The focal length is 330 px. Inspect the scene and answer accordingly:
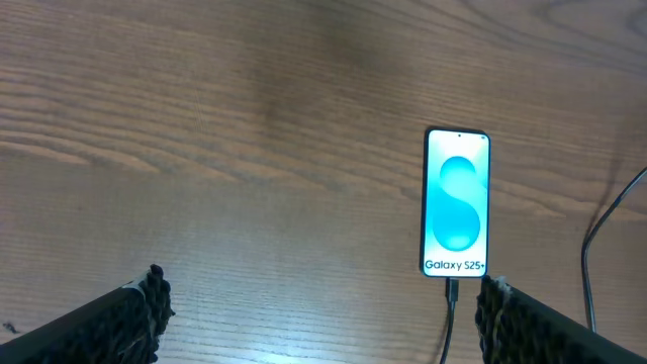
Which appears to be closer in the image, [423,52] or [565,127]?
[423,52]

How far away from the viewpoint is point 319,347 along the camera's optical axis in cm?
32.5

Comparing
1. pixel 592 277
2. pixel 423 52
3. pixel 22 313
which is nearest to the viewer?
pixel 22 313

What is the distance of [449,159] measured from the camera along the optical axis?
0.35 meters

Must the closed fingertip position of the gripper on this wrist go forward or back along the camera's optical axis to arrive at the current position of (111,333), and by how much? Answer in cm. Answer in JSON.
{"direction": "back", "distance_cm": 2.0}

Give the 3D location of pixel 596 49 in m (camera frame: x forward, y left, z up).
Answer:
(0.407, -0.339, 0.167)

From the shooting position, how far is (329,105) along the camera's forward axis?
0.34 m

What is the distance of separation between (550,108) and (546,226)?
141 millimetres

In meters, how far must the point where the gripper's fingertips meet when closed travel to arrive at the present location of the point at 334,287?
0.25

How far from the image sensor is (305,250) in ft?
1.08

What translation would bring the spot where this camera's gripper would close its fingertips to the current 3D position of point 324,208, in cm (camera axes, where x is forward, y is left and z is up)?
(23.8, 0.1, 0.7)

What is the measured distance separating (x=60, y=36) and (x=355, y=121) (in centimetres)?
28.8

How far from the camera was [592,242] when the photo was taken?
1.277 feet

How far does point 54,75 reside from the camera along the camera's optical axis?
0.971 feet

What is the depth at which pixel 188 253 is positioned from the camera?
30.8 centimetres

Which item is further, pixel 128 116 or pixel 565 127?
pixel 565 127

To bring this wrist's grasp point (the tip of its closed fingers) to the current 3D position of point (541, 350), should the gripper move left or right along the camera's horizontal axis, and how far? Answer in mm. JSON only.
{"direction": "right", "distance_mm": 49}

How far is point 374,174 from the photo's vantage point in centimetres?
34.5

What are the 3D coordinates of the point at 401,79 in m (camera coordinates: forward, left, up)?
(0.357, -0.082, 0.112)

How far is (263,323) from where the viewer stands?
1.038 ft

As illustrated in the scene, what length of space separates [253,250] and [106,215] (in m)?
0.14

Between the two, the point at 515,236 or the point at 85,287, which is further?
the point at 515,236

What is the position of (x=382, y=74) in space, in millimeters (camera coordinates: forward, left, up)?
(353, -61, 116)

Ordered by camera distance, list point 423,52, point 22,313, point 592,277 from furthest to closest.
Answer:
point 592,277 > point 423,52 > point 22,313

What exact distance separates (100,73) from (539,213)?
48.4cm

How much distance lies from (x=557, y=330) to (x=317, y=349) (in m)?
0.29
